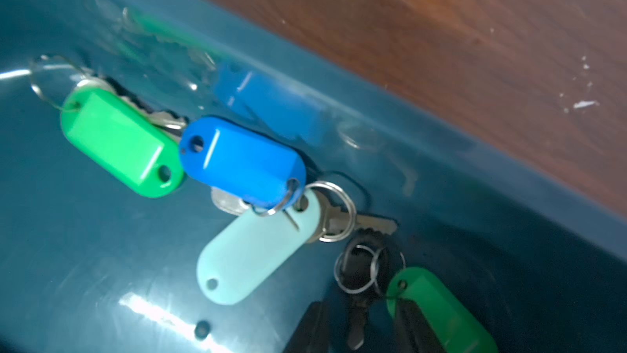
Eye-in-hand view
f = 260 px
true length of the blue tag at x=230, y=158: 0.05 meters
